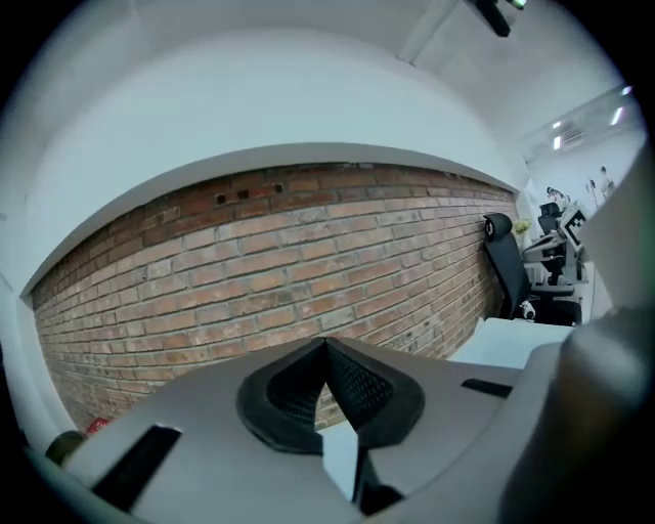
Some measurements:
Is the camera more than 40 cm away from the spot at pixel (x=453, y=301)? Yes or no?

Yes.

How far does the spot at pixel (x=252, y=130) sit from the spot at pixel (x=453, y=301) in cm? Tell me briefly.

Just about 108.2 cm.

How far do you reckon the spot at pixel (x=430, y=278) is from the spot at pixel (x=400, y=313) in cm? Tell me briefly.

~22.1 cm

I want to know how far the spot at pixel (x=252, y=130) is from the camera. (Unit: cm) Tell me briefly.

It's roughly 33.0 cm from the lens.

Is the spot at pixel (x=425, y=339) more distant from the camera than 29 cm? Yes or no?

Yes.

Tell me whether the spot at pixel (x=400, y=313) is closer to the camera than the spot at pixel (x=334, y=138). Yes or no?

No.

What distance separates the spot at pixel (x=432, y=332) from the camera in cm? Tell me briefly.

The depth is 59.0 cm.

